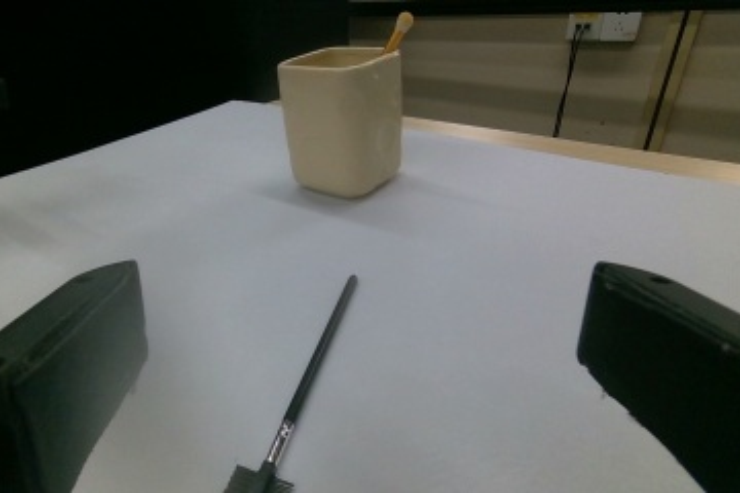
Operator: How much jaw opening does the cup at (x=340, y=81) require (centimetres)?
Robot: Approximately 9.7 centimetres
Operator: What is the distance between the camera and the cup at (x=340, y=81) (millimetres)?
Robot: Approximately 326 millimetres
